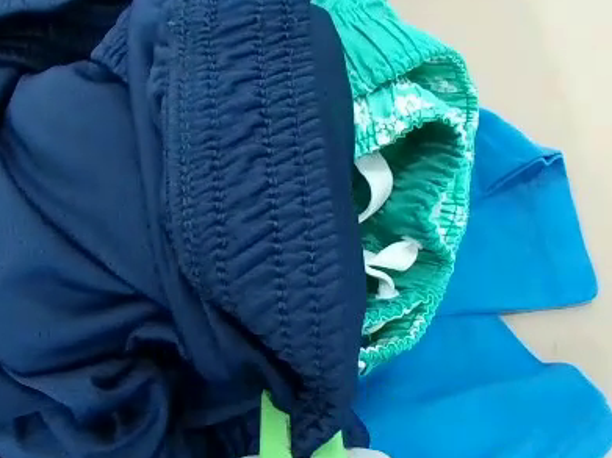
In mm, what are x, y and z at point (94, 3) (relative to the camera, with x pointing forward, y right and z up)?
(151, -62, 67)

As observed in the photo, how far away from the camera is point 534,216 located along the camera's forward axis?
0.927 feet

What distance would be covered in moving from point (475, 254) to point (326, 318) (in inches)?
7.23

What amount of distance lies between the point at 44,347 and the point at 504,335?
0.21 metres

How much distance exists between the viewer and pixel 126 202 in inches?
5.13

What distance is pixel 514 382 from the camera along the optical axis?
24.7 cm

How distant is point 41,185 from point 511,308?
222 mm

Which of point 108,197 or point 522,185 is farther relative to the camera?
point 522,185

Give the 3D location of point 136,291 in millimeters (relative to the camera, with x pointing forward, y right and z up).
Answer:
(130, -40, -15)

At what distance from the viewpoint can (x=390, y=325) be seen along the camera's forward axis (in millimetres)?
208

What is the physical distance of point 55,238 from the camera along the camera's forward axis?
13.1 centimetres

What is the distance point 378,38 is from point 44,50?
12.1 centimetres

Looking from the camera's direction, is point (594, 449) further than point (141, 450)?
Yes

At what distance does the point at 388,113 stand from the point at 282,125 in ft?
0.30

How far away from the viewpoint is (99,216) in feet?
0.43

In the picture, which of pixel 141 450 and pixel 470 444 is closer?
pixel 141 450

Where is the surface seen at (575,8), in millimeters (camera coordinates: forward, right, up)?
(349, 189, 158)

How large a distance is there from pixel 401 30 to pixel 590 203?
0.527ft

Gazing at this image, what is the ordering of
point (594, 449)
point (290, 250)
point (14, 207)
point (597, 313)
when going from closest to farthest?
point (290, 250), point (14, 207), point (594, 449), point (597, 313)

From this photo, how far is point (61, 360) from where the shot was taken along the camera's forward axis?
0.428 ft

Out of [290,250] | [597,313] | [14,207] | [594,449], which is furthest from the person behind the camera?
[597,313]

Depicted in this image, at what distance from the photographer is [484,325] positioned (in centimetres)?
26.5

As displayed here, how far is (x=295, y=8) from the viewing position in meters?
0.12
